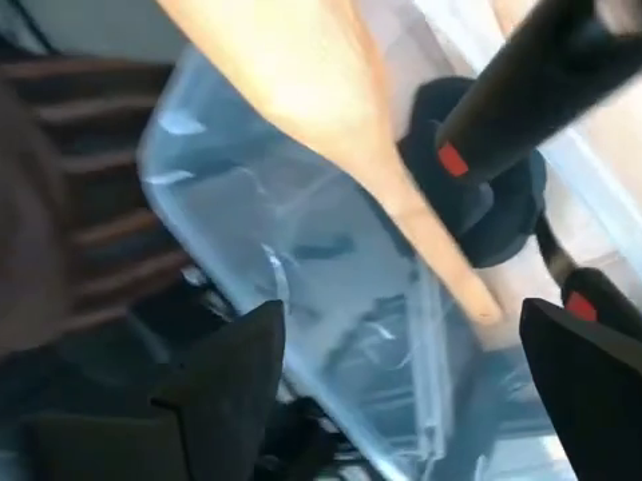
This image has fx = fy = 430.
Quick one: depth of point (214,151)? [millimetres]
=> 273mm
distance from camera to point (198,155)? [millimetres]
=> 264mm
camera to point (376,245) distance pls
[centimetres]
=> 35.0cm
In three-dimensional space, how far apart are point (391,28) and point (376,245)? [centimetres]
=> 16.0cm
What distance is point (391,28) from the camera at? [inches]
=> 11.4in
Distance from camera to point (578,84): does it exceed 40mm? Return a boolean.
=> True
